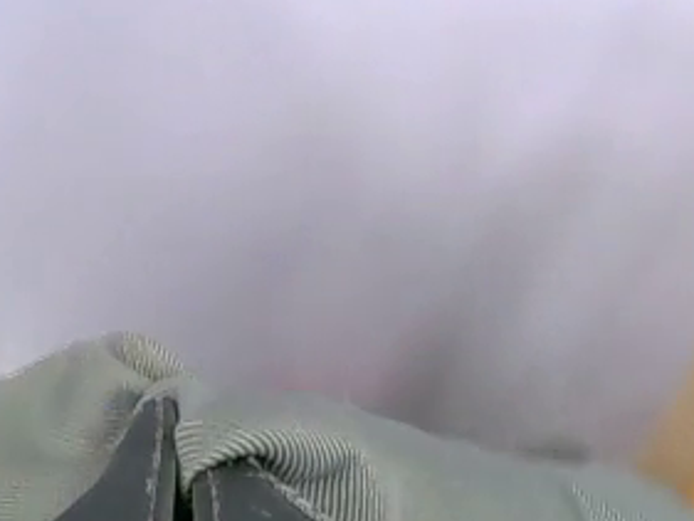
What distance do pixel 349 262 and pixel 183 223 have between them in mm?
108

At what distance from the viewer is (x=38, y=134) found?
563 millimetres

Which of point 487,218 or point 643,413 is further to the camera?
point 643,413

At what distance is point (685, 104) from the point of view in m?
0.548

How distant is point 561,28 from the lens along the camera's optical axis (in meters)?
0.519

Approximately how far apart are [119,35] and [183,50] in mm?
36

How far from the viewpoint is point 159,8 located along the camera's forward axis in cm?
51.1

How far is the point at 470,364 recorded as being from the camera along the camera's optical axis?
26.83 inches

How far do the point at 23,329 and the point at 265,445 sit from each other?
0.597 metres

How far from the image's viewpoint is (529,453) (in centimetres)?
74.3

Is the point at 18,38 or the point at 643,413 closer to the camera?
the point at 18,38

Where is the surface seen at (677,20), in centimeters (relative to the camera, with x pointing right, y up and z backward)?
(16.4, 12.0, -51.7)

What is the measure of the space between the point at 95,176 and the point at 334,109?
0.154 metres

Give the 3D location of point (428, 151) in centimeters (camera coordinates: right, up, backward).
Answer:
(4.5, 6.2, -56.8)

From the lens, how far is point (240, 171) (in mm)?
579

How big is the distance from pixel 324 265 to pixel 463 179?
10.6 cm

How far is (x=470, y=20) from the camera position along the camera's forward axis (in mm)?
517

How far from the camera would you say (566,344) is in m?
0.666

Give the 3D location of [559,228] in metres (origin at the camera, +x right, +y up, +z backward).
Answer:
(0.125, 0.019, -0.602)

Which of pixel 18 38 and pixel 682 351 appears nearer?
pixel 18 38

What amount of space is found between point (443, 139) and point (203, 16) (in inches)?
5.98
